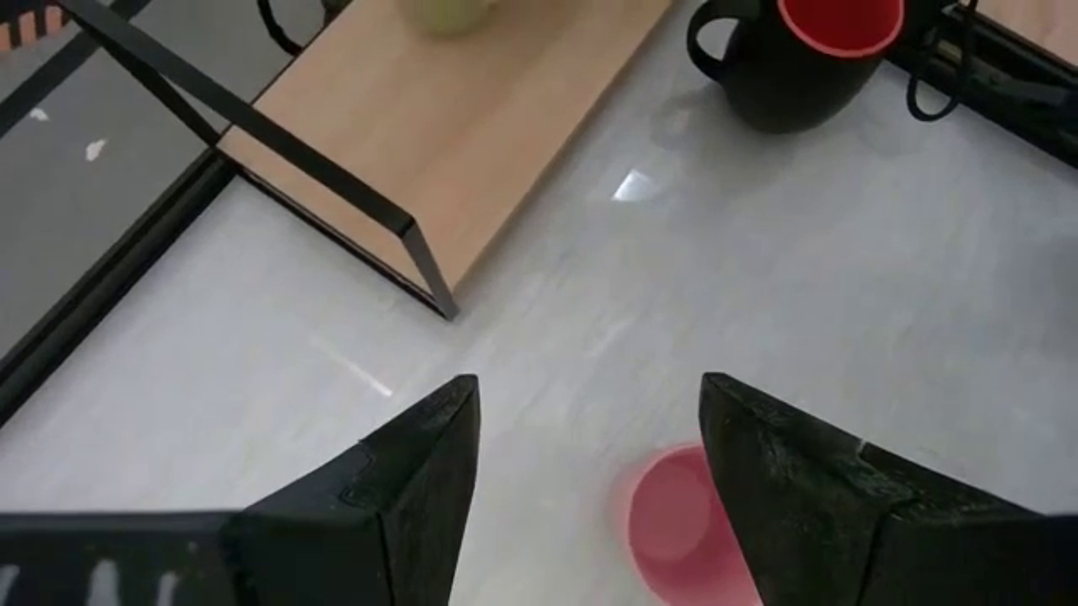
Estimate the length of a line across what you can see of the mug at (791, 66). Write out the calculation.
Actual size ≈ 12.5 cm
Endpoints: (696, 66), (876, 66)
Size in pixels = 876 - 696 = 180 px
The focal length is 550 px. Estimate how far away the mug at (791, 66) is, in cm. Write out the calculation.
Depth = focal length * actual size / size in pixels = 550 * 12.5 / 180 = 38.2 cm
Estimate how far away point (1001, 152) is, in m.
0.46
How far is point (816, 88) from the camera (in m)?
0.37
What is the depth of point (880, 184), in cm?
44.9
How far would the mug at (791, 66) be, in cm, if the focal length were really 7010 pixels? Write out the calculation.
Depth = focal length * actual size / size in pixels = 7010 * 12.5 / 180 = 486.8 cm
